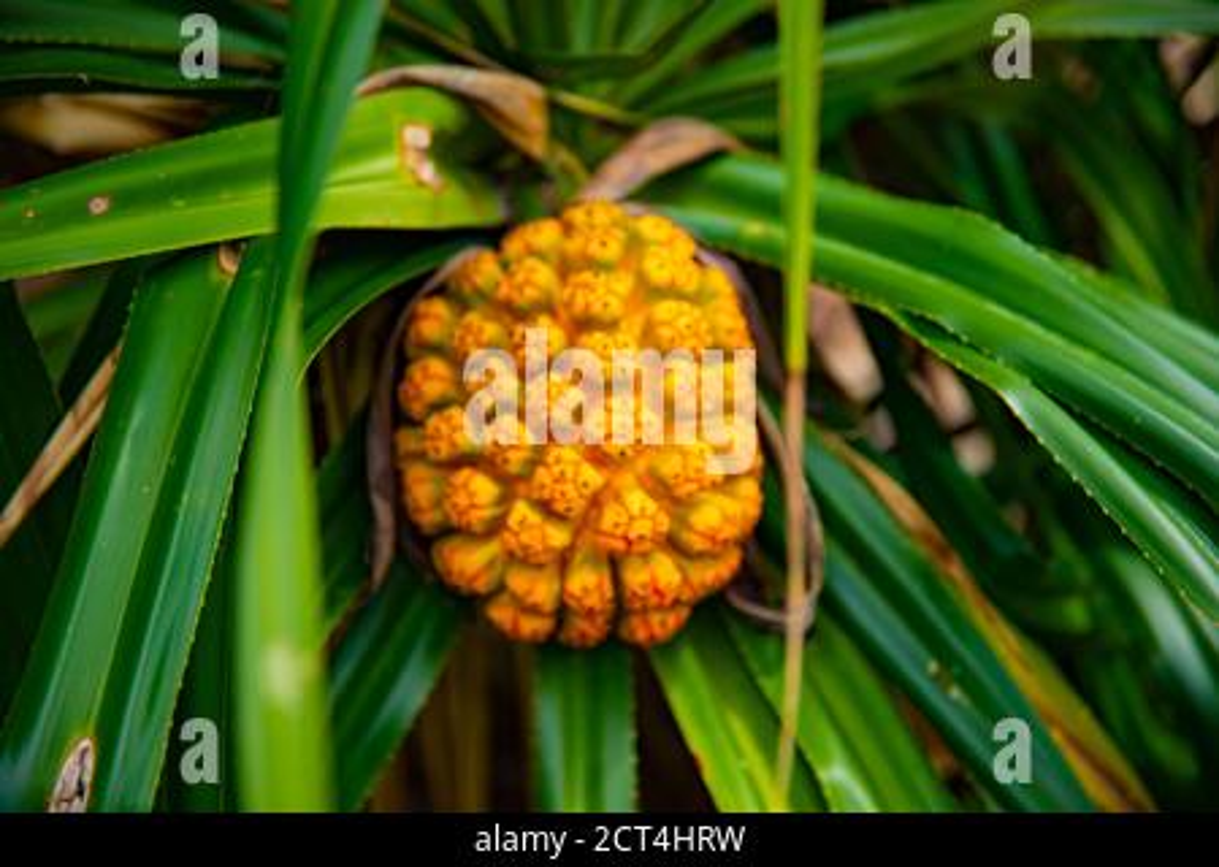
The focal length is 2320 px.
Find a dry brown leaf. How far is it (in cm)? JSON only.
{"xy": [656, 155], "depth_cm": 103.7}
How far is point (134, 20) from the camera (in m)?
0.95
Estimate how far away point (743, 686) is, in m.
1.03
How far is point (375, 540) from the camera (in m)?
0.99
